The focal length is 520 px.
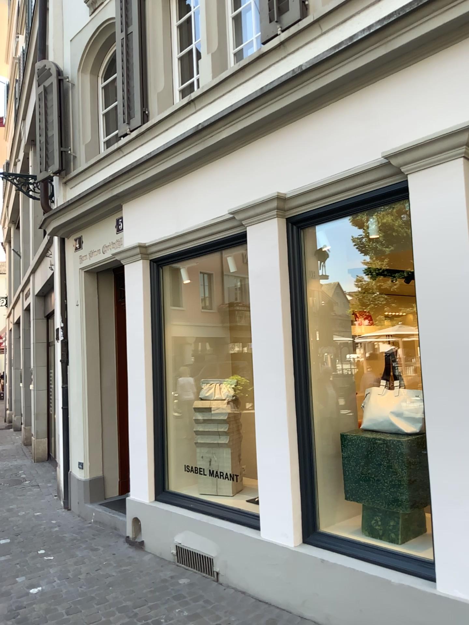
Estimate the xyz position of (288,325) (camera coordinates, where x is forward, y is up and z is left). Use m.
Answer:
(3.54, -0.10, -0.36)

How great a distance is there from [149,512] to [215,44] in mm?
4055

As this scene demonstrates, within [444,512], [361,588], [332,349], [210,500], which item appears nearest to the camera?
[444,512]

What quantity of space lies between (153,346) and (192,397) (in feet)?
1.96

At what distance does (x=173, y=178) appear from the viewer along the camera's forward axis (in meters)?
4.47

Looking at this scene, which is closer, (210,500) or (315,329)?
(315,329)

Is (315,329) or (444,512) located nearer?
(444,512)

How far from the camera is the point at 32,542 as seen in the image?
4844mm

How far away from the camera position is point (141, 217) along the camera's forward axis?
4.83 meters

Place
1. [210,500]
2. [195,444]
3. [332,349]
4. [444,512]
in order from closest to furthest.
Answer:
[444,512]
[332,349]
[210,500]
[195,444]

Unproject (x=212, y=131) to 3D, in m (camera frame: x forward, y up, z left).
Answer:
(3.81, 1.31, 0.17)

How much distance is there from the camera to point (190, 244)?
4.34 m

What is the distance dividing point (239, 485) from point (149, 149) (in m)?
2.95

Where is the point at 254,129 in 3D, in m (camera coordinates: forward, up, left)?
(3.72, 1.30, -0.13)

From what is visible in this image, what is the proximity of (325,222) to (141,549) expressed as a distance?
3.23 metres

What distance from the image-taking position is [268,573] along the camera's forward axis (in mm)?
3469

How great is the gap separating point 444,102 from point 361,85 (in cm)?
57

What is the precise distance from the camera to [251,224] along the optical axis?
3742mm

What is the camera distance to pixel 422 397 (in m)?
2.96

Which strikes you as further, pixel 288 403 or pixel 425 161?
pixel 288 403

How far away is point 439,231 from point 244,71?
83.8 inches

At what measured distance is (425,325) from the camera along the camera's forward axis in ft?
9.04

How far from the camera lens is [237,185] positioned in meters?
3.86
